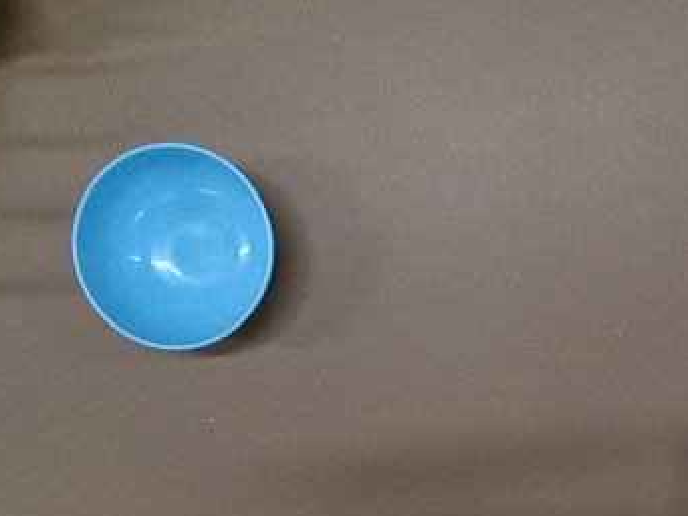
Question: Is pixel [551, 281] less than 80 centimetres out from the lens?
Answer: yes

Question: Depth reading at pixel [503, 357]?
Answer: 54.1 centimetres

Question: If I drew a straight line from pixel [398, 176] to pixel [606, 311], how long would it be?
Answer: 17.4 centimetres

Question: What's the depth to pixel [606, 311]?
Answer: 52.8 centimetres

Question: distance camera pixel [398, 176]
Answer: 55.8 centimetres

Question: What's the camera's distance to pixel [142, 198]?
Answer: 56.8 centimetres

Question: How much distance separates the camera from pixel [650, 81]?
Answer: 52.7 centimetres

